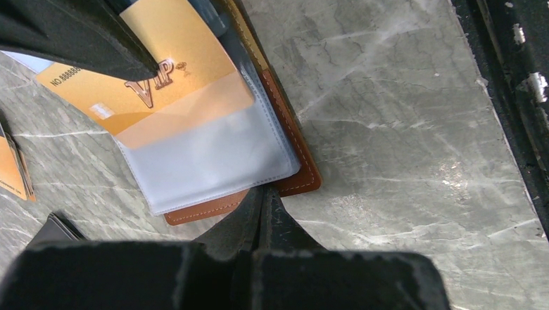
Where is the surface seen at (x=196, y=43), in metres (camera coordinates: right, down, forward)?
(-0.030, -0.042, 0.115)

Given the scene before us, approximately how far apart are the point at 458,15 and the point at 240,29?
0.248ft

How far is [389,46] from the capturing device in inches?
4.15

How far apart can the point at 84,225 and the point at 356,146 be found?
0.230 metres

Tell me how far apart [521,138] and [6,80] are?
27.8 cm

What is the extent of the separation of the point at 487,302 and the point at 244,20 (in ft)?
0.539

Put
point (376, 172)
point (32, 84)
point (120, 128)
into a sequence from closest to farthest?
point (376, 172), point (120, 128), point (32, 84)

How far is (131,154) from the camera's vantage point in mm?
163

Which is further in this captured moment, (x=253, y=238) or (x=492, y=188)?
(x=492, y=188)

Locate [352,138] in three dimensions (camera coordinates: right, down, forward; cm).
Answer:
(3.3, -0.7, 12.6)

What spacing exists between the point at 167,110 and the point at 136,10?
4.4 centimetres

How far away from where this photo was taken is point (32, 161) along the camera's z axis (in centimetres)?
23.0

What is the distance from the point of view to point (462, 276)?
136 millimetres

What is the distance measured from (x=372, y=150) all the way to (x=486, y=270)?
0.074 metres

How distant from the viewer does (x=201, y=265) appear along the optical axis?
3.9cm

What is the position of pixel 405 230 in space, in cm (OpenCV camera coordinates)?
(5.9, 3.4, 13.6)

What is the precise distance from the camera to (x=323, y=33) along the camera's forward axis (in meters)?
0.112

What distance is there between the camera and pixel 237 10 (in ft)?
0.382

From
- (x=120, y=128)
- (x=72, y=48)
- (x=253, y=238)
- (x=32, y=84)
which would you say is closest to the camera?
(x=253, y=238)

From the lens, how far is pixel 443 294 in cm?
3.1

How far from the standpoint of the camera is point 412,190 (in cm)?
12.6

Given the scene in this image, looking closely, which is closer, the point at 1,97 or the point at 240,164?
the point at 240,164

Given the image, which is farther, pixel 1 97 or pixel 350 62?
pixel 1 97
